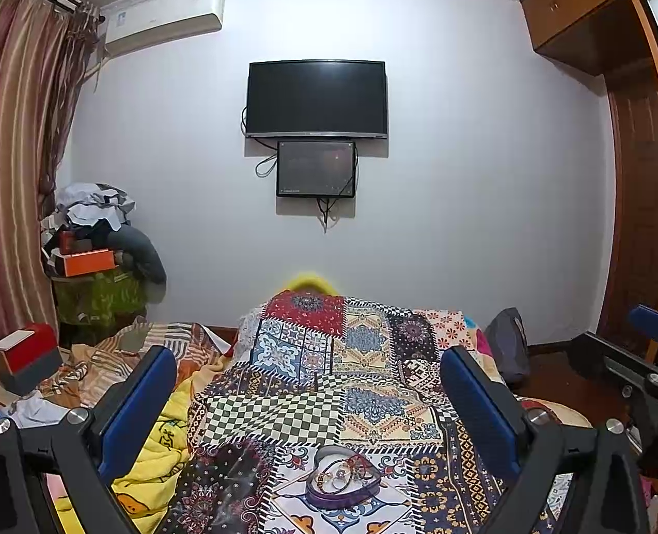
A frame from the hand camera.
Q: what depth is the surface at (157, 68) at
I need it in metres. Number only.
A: 1.480
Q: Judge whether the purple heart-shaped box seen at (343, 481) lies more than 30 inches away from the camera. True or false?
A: False.
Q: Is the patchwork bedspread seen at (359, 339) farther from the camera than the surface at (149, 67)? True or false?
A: False.
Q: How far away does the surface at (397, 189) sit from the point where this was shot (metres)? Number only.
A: 1.623
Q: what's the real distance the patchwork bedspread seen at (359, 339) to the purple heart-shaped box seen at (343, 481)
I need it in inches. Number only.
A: 22.3
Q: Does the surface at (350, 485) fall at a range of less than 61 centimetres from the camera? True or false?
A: True.
